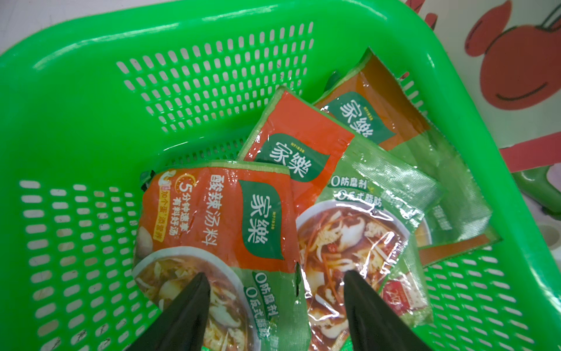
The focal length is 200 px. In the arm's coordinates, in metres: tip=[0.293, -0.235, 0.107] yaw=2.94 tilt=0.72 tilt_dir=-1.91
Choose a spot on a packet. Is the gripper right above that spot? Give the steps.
Packet: at (217, 218)
Going straight down, the gripper lands at: (271, 269)
Gap right in the image: about -0.034 m
Gap up in the image: about 0.029 m
Image right, in the arm's axes = (cos(yaw), sin(yaw)) = (cos(2.94), sin(2.94)) = (-0.980, 0.200)
Image up, in the arm's axes = (-sin(yaw), cos(yaw)) = (-0.200, -0.980)
Move = gap right * image right + gap up * image up = -0.034 * (-0.980, 0.200) + 0.029 * (-0.200, -0.980) = (0.028, -0.035) m
Goal = tip + move = (0.293, -0.235) + (0.028, -0.035) = (0.321, -0.270) m
Distance to move = sqrt(0.028^2 + (-0.035)^2) = 0.045 m
Lined up (within 0.02 m)? 0.045 >= 0.02, so no
